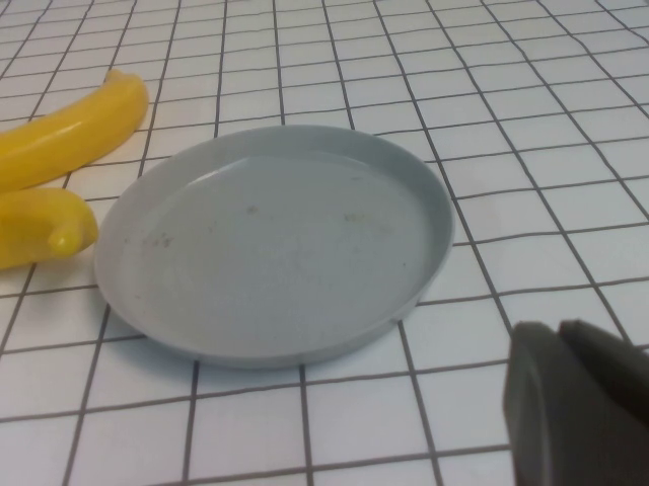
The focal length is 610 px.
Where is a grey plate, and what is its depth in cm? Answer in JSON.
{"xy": [275, 244], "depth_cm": 33.1}
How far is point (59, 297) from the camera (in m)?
0.316
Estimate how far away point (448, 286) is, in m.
0.303
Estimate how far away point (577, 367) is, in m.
0.097
